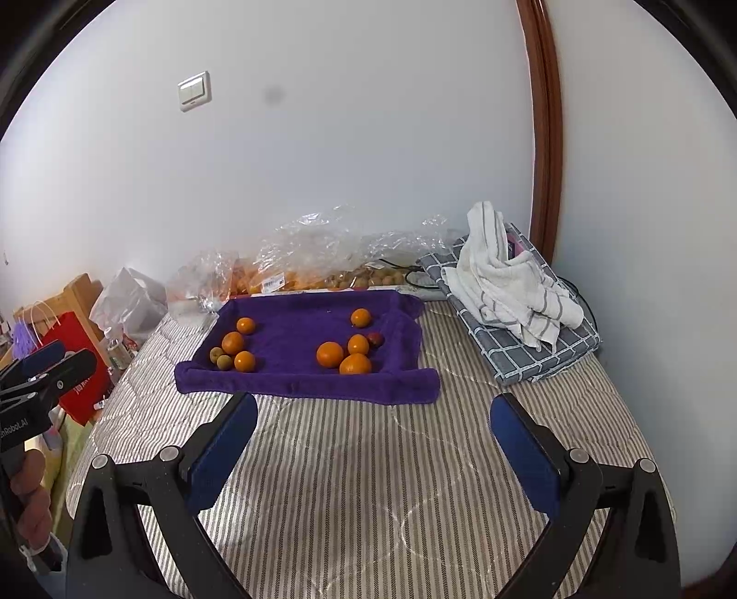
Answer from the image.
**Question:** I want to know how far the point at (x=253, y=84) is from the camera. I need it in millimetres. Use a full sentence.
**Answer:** The camera sees the point at (x=253, y=84) at a depth of 424 mm.

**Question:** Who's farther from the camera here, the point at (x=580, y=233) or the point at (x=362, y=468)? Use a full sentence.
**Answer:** Of the point at (x=580, y=233) and the point at (x=362, y=468), the more remote from the camera is the point at (x=580, y=233).

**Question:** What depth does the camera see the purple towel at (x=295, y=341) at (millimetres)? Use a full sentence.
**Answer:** The purple towel at (x=295, y=341) has a depth from the camera of 465 mm.

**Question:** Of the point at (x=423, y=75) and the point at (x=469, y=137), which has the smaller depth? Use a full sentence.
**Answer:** Between the point at (x=469, y=137) and the point at (x=423, y=75), the nearer to the camera turns out to be the point at (x=423, y=75).

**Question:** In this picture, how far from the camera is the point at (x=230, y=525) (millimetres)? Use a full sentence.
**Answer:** The range from the camera to the point at (x=230, y=525) is 214 mm.

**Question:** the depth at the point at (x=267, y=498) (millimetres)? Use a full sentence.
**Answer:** The distance from the camera to the point at (x=267, y=498) is 248 mm.

